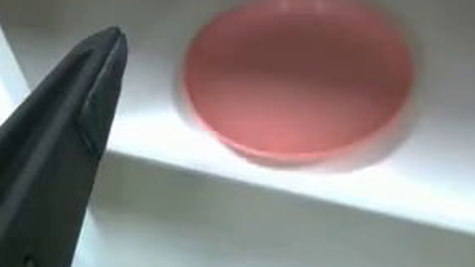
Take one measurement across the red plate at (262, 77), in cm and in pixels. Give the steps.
Actual size ≈ 16.9 cm
Edge pixels: (181, 77), (414, 77)
Size in the image = 414 - 181 = 233 px
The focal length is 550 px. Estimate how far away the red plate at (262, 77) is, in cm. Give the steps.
Distance = focal length * actual size / size in the image = 550 * 16.9 / 233 = 39.9 cm
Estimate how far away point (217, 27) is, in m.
0.429
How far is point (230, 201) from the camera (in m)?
0.647
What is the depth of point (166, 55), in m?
0.431
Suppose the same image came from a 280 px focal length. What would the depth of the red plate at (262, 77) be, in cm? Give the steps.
Distance = focal length * actual size / size in the image = 280 * 16.9 / 233 = 20.3 cm
